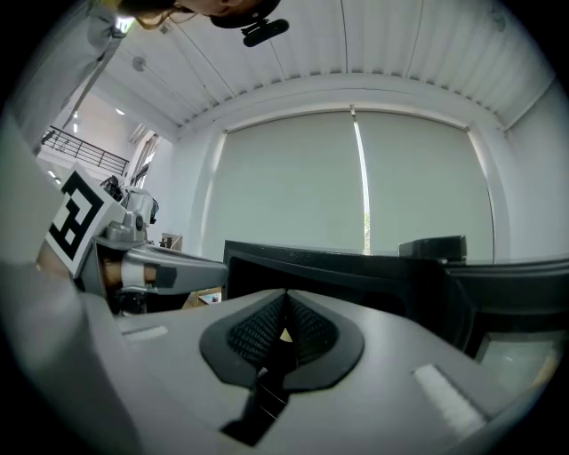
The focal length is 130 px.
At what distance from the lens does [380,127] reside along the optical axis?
103.9cm

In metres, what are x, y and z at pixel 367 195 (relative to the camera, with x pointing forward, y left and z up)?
(1.021, -0.695, 0.243)

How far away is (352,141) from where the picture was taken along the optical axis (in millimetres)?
1117

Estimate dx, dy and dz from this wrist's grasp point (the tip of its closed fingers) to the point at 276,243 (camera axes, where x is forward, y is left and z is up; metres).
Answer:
(1.099, 0.071, -0.116)

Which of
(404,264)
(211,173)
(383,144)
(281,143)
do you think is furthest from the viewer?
(211,173)

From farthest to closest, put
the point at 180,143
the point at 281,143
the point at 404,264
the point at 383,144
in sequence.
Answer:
the point at 180,143, the point at 281,143, the point at 383,144, the point at 404,264

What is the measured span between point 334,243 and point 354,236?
0.17m

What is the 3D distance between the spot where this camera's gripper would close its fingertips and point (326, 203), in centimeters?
110.3

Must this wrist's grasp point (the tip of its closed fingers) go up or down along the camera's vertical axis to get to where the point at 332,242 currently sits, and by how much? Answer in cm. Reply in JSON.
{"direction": "down", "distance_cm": 9.3}

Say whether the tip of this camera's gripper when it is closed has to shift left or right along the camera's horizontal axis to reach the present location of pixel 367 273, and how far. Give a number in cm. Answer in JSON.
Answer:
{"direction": "right", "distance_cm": 9.0}

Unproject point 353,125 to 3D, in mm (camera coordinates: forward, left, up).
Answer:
(1133, -713, 1040)

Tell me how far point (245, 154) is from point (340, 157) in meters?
1.07

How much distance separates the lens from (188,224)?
4.371ft

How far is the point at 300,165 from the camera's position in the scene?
124.0cm

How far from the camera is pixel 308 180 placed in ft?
3.92

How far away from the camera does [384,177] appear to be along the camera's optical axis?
39.03 inches

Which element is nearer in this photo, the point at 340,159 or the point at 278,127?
the point at 340,159

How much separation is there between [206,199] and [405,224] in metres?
2.12

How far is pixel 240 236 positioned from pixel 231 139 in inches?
53.76

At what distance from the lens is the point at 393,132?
39.12 inches

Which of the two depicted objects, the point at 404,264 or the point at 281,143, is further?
the point at 281,143

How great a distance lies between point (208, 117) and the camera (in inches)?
58.77

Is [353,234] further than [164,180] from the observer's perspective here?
No

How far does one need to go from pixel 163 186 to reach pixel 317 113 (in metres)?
2.52

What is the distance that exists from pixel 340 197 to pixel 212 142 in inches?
68.38

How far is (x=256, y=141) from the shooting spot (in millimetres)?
1461

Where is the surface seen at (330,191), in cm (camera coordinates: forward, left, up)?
(112.5, -39.2, 29.0)
